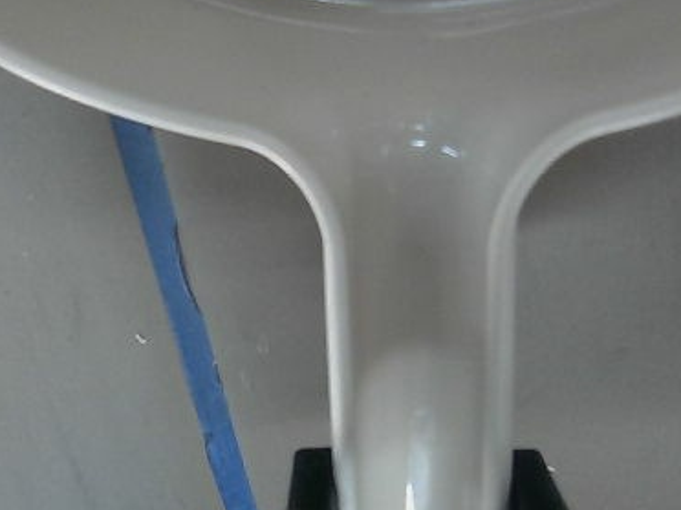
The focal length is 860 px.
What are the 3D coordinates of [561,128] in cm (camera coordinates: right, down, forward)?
(3.5, -2.0, 13.8)

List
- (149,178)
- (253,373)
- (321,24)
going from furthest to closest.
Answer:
(253,373) → (149,178) → (321,24)

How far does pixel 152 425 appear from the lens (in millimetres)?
254

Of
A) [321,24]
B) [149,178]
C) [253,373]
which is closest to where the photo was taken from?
[321,24]

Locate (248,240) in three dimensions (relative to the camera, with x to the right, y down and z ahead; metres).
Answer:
(-0.024, -0.004, 0.224)

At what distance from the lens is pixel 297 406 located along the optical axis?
0.801 ft

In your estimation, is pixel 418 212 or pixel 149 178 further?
pixel 149 178

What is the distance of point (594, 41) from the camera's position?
16.2 cm

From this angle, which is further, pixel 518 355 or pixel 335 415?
pixel 518 355

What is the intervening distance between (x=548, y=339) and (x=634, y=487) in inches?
2.19

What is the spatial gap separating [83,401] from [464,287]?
0.145m

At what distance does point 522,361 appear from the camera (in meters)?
0.228

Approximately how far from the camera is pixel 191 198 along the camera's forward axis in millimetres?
221

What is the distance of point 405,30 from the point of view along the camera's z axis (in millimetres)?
186

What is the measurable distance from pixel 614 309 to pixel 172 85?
12.7 cm

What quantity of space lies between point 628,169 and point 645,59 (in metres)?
0.060

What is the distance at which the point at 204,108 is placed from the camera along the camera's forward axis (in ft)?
0.494

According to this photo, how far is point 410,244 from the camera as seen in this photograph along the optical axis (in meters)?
0.157

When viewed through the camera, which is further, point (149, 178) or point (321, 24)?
point (149, 178)

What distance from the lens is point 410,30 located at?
0.186 metres

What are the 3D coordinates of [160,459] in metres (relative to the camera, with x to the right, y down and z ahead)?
(-0.055, 0.063, 0.260)

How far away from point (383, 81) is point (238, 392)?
0.114m
